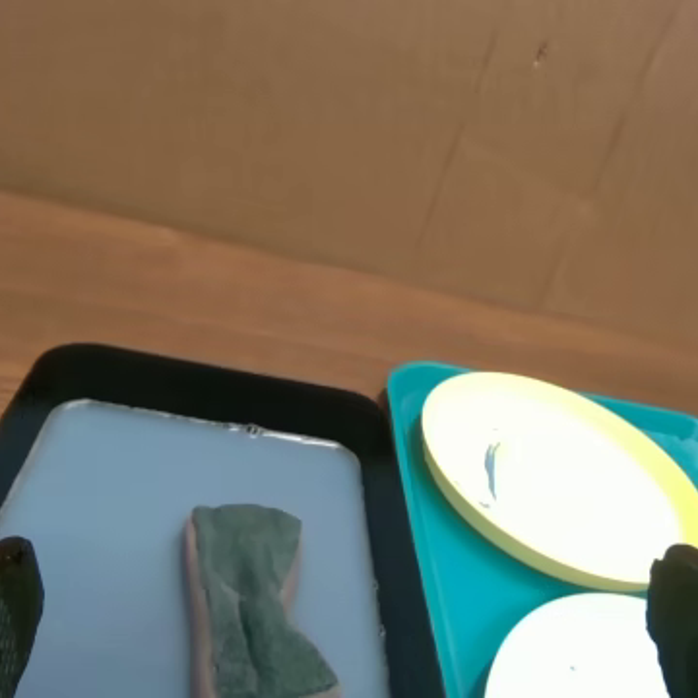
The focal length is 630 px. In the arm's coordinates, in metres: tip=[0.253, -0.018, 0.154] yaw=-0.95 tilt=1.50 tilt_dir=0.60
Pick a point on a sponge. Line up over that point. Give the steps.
Sponge: pixel (256, 658)
Going straight down, the gripper lands: below the image
Offset right in the image ≈ 0.007 m
Offset up in the image ≈ 0.076 m
Image right, in the arm's axes = (cos(yaw), sin(yaw)) = (cos(-0.95), sin(-0.95)) = (0.582, -0.813)
Image up, in the arm's axes = (-sin(yaw), cos(yaw)) = (0.813, 0.582)
Move = offset right · image right + offset up · image up = 0.007 · (0.582, -0.813) + 0.076 · (0.813, 0.582) = (0.066, 0.039) m
Target = tip + move = (0.253, -0.018) + (0.066, 0.039) = (0.319, 0.021) m
Distance to move = √(0.066² + 0.039²) = 0.077 m
Lined up already (within 0.02 m)? 0.077 ≥ 0.02, so no
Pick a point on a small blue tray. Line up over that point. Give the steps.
Small blue tray: pixel (485, 590)
Going straight down, the gripper lands: below the image
Offset right in the image ≈ 0.122 m
Offset up in the image ≈ 0.149 m
Image right, in the arm's axes = (cos(yaw), sin(yaw)) = (cos(-0.95), sin(-0.95)) = (0.582, -0.813)
Image up, in the arm's axes = (-sin(yaw), cos(yaw)) = (0.813, 0.582)
Move = offset right · image right + offset up · image up = 0.122 · (0.582, -0.813) + 0.149 · (0.813, 0.582) = (0.192, -0.012) m
Target = tip + move = (0.253, -0.018) + (0.192, -0.012) = (0.445, -0.030) m
Distance to move = √(0.192² + (-0.012)²) = 0.192 m
Lined up already (within 0.02 m)? 0.192 ≥ 0.02, so no
